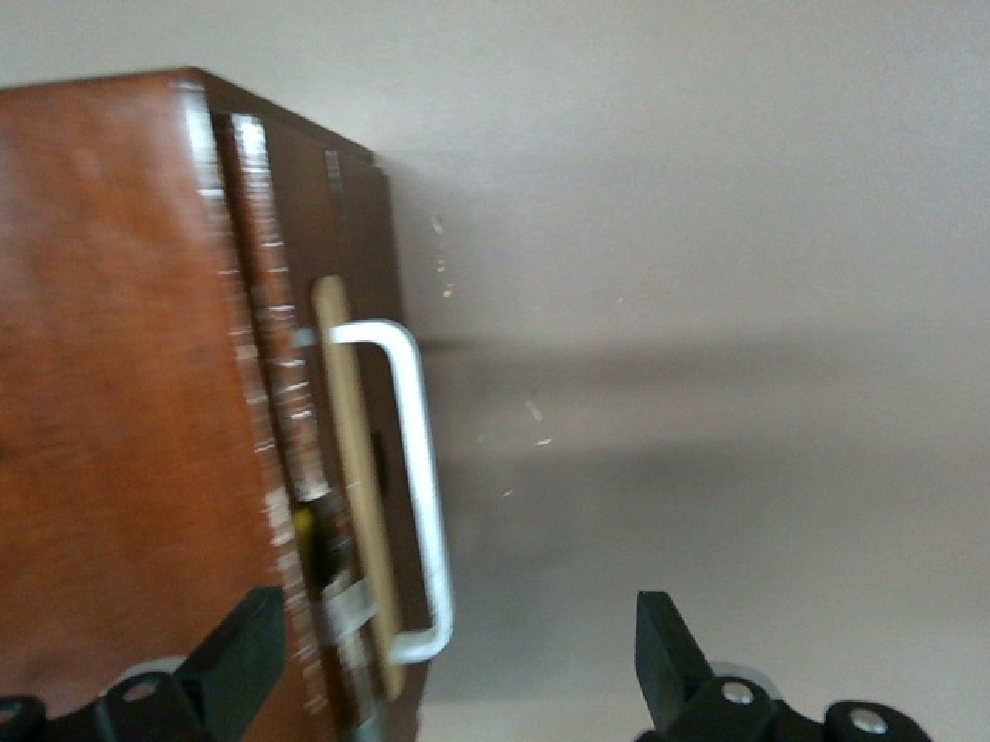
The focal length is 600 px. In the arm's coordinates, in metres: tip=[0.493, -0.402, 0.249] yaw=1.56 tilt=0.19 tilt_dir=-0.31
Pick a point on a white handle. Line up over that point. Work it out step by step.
White handle: at (413, 645)
Where the gripper would land: (504, 367)
Error right in the image ~ -0.037 m
Error up in the image ~ -0.091 m
Image right, in the arm's axes = (cos(yaw), sin(yaw)) = (cos(1.56), sin(1.56)) = (0.011, 1.000)
Image up, in the arm's axes = (-sin(yaw), cos(yaw)) = (-1.000, 0.011)
Move = error right * image right + error up * image up = -0.037 * (0.011, 1.000) + (-0.091) * (-1.000, 0.011) = (0.091, -0.038) m
Target = tip + move = (0.493, -0.402) + (0.091, -0.038) = (0.584, -0.440) m
Distance to move = sqrt(0.091**2 + (-0.038)**2) = 0.099 m
Lined up before moving (within 0.02 m)? 0.099 >= 0.02, so no
